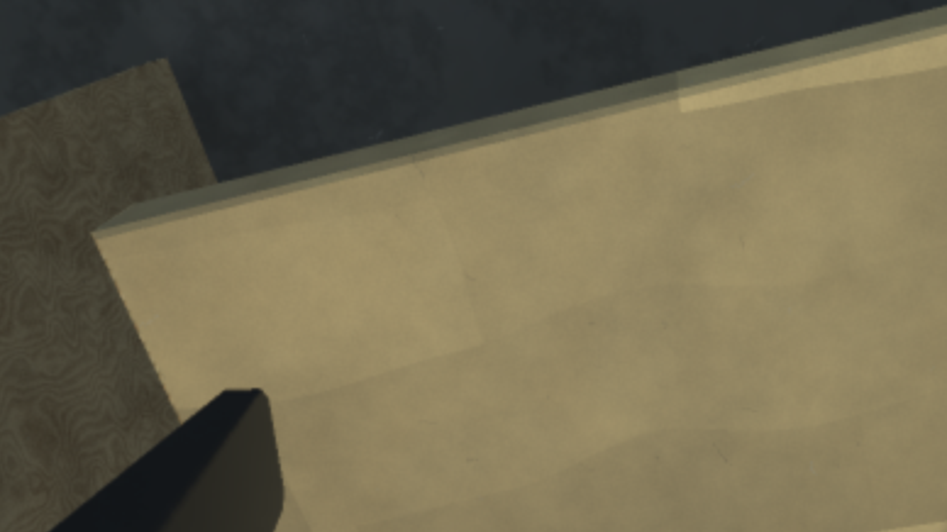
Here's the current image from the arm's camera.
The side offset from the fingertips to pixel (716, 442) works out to 0.041m to the right.
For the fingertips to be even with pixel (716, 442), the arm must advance 0.144m.
